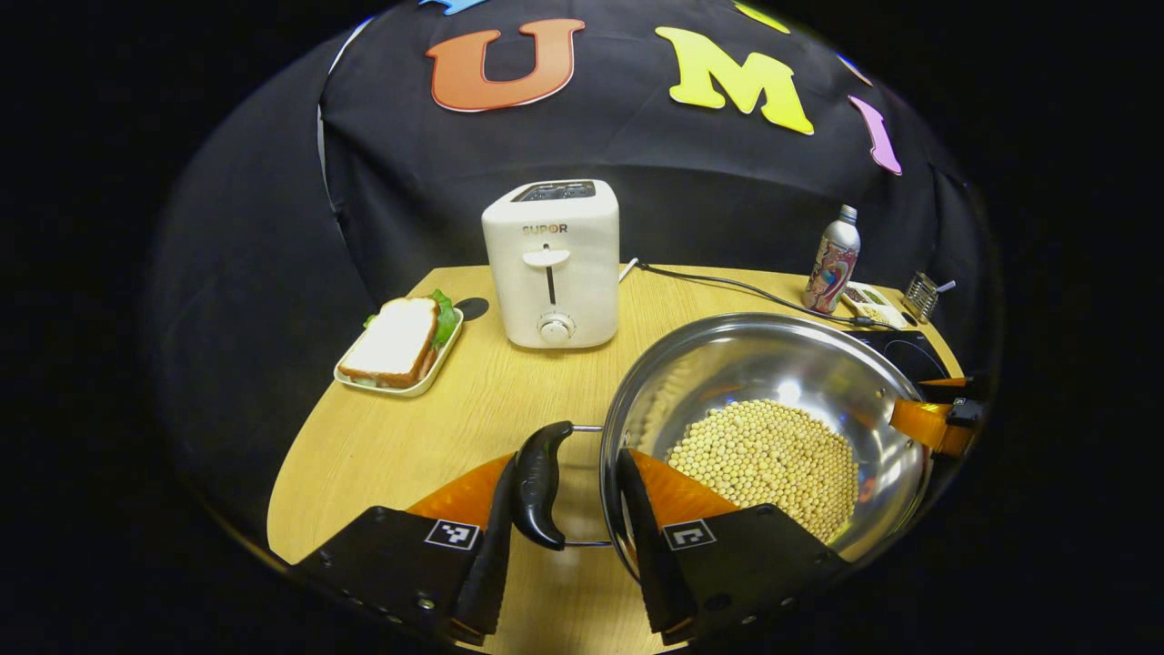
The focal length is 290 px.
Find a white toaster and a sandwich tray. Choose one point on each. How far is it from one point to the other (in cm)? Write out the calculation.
White toaster: pixel (551, 221), depth ≈ 20.3 cm
Sandwich tray: pixel (422, 385), depth ≈ 23.5 cm
Offset across the image ≈ 19.3 cm
Depth offset = 23.5 − 20.3 = 3.2 cm
Total distance = √(offset across the image² + depth offset²) = √(19.3² + 3.2²) = 19.6 cm
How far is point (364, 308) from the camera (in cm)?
51.0
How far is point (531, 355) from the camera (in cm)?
28.8
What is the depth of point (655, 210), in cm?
47.7
